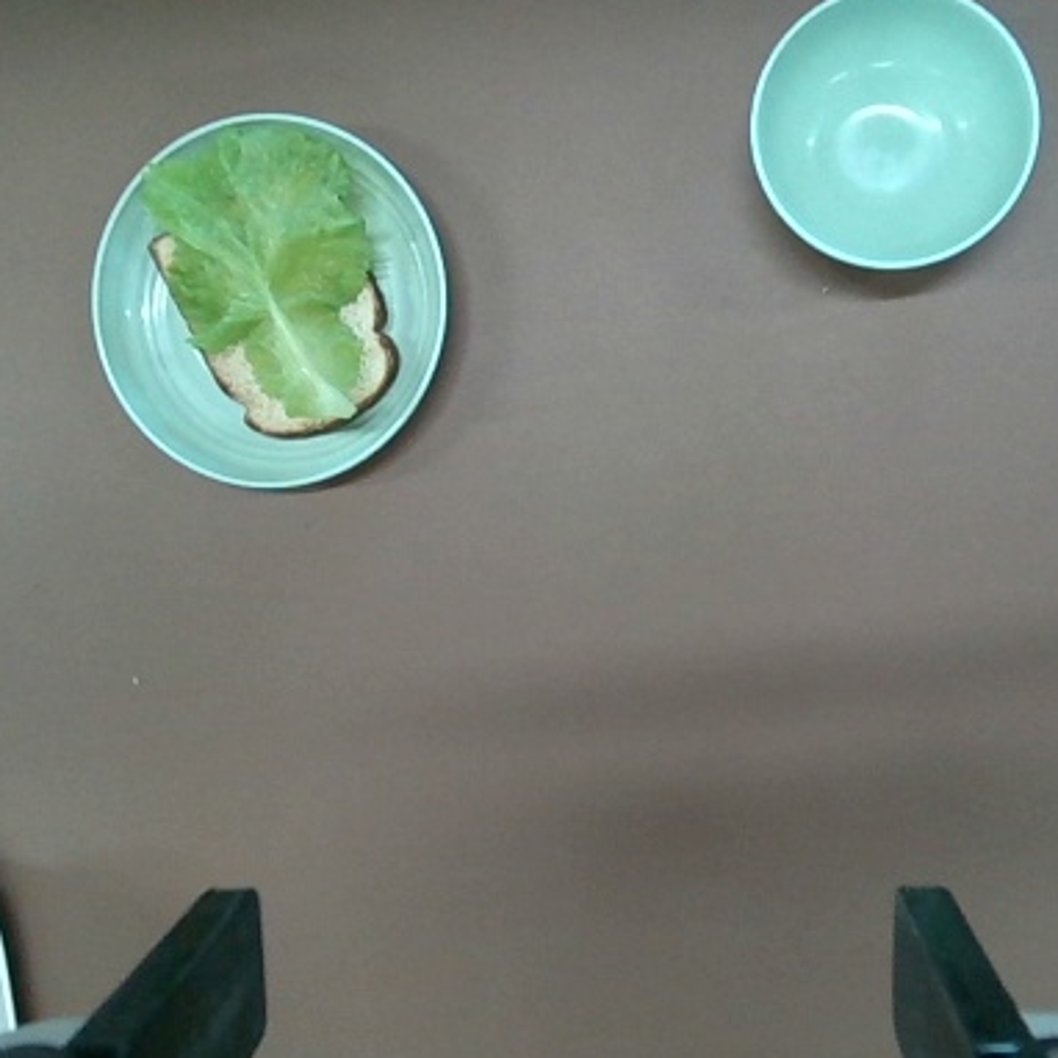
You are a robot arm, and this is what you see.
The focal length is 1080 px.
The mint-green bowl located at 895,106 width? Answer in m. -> 0.134 meters
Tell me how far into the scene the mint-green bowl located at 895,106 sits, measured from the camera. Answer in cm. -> 53.8 centimeters
